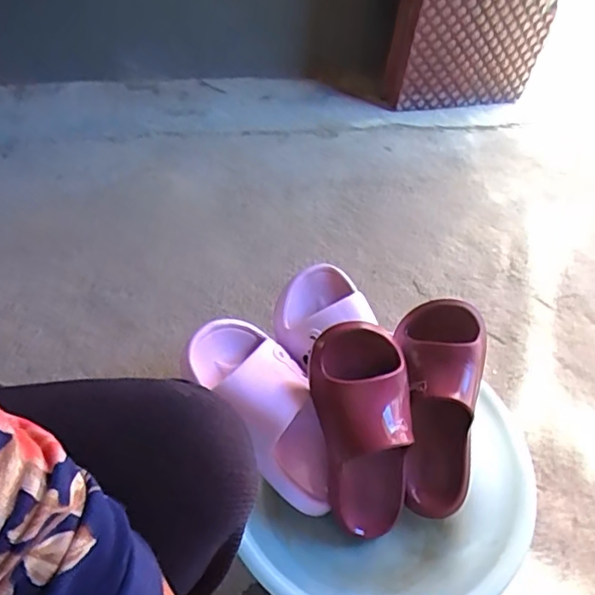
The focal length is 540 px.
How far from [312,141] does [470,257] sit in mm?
402

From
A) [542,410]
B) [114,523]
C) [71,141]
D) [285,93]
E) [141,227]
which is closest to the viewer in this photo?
[114,523]

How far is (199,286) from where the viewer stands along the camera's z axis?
2.684ft

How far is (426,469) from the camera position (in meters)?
0.61

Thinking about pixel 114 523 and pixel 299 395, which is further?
pixel 299 395

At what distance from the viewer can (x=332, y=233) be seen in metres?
0.93

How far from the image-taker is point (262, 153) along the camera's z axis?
106.8 centimetres

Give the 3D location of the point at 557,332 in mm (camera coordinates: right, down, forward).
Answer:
(398, 54, 829)

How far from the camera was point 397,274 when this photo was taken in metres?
0.88

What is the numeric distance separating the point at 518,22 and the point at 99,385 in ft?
3.98

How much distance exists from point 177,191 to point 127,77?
13.81 inches

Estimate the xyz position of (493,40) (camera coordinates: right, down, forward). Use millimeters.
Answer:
(420, -549, 1159)

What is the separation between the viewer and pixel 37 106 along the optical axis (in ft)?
3.56

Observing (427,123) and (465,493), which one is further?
(427,123)

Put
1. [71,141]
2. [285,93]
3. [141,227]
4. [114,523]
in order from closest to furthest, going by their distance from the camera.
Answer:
1. [114,523]
2. [141,227]
3. [71,141]
4. [285,93]

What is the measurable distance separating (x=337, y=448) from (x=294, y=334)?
0.450ft

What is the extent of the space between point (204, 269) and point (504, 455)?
19.55 inches

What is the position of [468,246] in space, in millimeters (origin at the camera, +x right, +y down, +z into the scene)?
(297, -88, 943)

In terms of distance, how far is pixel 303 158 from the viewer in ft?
3.46

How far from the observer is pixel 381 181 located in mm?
1018

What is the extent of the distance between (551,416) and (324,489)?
0.34 m

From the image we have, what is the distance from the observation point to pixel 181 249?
0.88 metres

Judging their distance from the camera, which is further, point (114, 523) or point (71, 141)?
point (71, 141)
